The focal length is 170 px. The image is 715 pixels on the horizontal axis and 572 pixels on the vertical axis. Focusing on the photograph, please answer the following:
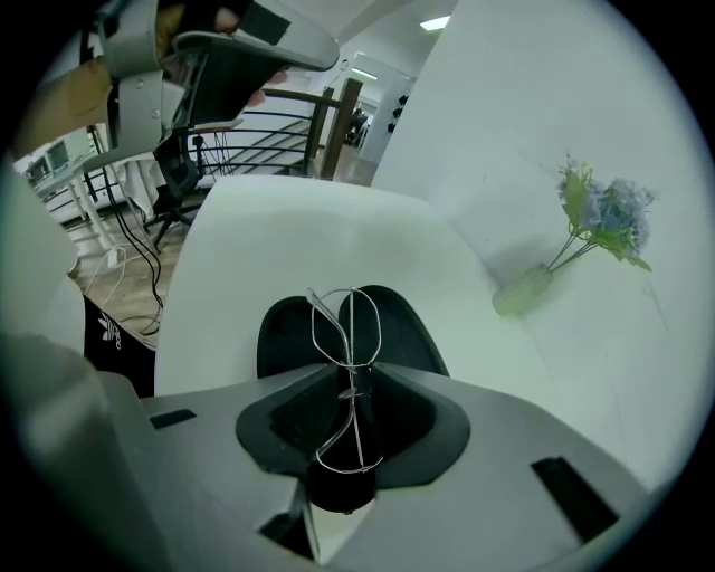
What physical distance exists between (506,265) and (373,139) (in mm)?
3763

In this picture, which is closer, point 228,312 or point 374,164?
point 228,312

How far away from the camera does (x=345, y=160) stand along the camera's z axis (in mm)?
2639

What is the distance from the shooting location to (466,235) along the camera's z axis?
0.419m

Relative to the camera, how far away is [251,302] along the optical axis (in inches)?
6.14

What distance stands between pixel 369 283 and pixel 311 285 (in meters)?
0.074

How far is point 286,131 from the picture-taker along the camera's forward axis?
4.931 feet

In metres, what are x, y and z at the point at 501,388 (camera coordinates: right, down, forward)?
(0.210, 0.156, 0.179)

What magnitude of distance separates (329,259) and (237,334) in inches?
5.47

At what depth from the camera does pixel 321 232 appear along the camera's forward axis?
24.8 centimetres

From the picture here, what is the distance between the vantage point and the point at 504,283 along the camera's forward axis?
33.7 cm

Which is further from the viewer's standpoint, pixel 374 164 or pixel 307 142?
pixel 374 164

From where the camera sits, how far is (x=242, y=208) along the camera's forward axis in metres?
0.230

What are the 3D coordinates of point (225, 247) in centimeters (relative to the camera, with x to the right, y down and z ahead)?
(-17.0, -4.5, 18.1)

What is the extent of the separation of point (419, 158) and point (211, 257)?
67.9 centimetres

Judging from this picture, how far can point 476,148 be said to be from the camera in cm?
33.3

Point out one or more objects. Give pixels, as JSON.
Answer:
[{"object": "thin wire-frame glasses", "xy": [348, 327]}, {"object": "open case", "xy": [285, 336]}]

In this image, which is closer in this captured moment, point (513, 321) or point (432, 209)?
point (513, 321)
